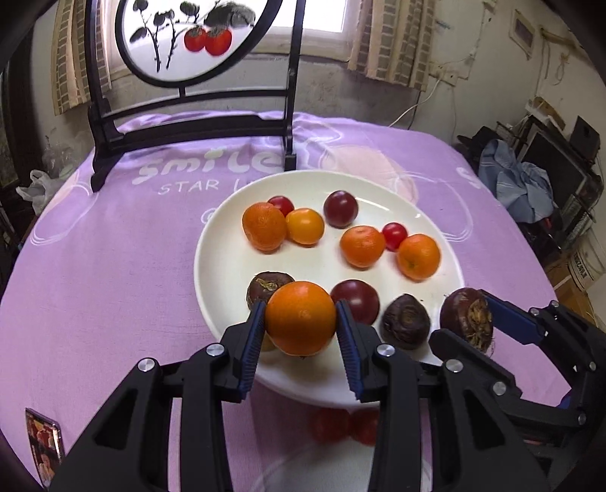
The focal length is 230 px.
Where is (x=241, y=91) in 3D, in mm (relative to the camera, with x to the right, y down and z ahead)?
(-87, -235, 281)

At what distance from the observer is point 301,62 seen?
0.70m

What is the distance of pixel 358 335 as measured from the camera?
3.43 inches

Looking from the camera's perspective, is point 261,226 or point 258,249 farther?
point 258,249

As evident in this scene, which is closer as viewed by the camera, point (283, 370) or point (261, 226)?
point (283, 370)

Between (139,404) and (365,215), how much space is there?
0.894ft

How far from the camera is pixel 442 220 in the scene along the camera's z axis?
288 mm

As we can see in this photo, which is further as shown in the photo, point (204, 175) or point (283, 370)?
point (204, 175)

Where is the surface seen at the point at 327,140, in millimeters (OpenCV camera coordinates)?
(52, -198, 388)

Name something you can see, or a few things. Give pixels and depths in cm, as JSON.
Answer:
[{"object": "orange", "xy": [300, 317], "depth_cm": 10.3}, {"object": "white plate", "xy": [227, 273], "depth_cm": 19.8}]

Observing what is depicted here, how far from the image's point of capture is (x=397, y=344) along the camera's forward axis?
16.2 cm

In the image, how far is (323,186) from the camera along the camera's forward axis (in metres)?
0.28

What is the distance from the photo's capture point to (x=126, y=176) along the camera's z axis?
292 millimetres

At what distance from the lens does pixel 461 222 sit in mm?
290

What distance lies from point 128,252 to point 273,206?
0.17 metres

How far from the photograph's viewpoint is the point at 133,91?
630mm

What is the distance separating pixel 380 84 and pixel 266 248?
986 millimetres

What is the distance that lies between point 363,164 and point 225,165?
0.21m
